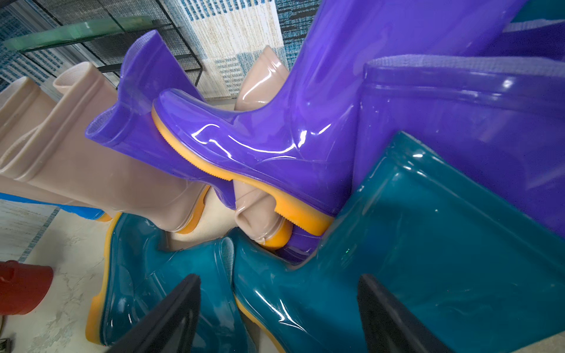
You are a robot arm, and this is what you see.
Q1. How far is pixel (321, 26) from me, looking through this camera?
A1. About 18.3 centimetres.

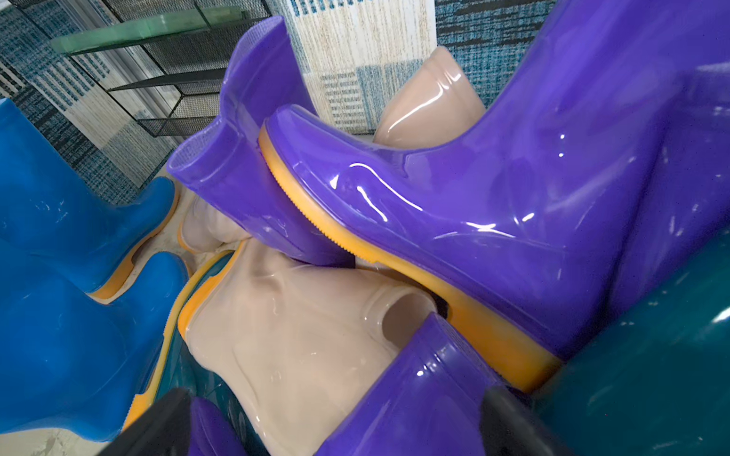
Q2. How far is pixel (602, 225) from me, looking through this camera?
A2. About 17.0 centimetres.

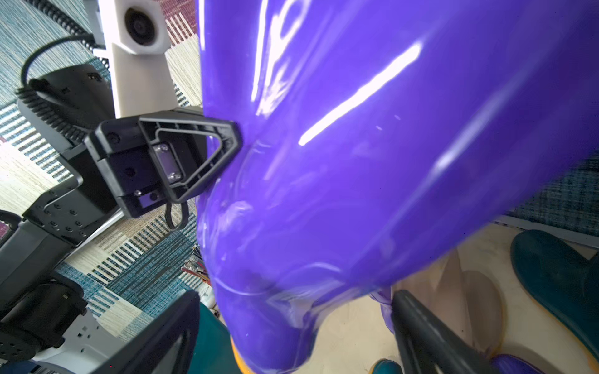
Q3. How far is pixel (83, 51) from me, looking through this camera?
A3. About 54.1 centimetres.

